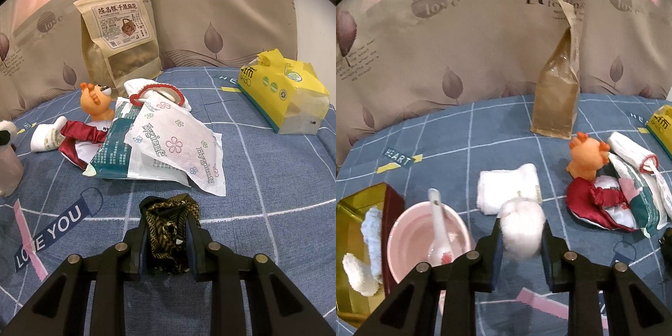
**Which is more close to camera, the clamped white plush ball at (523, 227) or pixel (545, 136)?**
The clamped white plush ball at (523, 227)

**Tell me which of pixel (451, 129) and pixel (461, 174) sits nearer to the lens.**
Pixel (461, 174)

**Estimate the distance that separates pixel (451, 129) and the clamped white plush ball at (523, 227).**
Around 299 millimeters

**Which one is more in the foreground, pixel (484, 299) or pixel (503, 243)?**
Pixel (503, 243)

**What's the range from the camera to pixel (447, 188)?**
Around 256 millimeters

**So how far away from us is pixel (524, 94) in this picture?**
Around 405 millimeters

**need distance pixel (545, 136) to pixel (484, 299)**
Around 281 millimeters

